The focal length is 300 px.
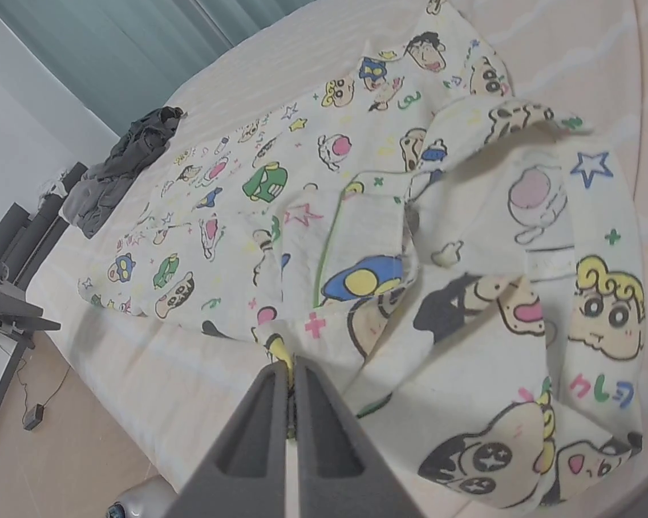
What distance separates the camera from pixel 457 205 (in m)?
0.172

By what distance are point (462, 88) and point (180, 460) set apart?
36.3cm

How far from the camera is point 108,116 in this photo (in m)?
1.987

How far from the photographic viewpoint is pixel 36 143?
162.2cm

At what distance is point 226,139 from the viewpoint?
0.429 m

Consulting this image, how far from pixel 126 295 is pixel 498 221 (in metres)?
0.388

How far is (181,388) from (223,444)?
18.2 cm

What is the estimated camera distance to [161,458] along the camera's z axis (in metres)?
0.187

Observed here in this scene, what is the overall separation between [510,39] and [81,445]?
1.644m

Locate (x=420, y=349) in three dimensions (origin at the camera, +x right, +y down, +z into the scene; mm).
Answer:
(42, 39, 126)

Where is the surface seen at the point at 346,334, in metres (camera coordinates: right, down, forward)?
(0.010, 0.031, 0.124)

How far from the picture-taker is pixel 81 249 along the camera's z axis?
606 mm

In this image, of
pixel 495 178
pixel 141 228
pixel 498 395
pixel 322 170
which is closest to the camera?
pixel 498 395

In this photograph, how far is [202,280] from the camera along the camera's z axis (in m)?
0.242

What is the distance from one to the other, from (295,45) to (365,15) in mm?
201

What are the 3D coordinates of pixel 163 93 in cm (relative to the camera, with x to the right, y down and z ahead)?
(-116.8, -120.3, 175.3)

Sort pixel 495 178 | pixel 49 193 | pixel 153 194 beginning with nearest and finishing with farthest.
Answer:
pixel 495 178
pixel 153 194
pixel 49 193

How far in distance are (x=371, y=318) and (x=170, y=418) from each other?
0.598 feet

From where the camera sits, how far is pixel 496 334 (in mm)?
125

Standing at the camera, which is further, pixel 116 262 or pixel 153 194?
pixel 153 194

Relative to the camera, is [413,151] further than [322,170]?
No

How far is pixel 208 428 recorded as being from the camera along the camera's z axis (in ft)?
0.586

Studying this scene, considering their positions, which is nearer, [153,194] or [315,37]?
[153,194]
